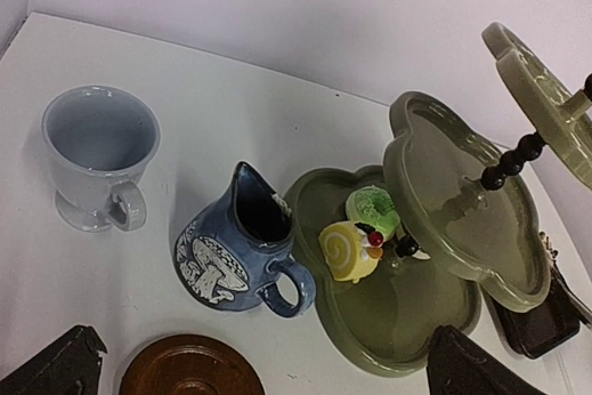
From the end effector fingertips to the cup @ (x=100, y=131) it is 10 in.
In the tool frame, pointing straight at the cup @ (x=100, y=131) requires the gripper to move down.
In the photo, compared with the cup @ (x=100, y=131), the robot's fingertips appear lower.
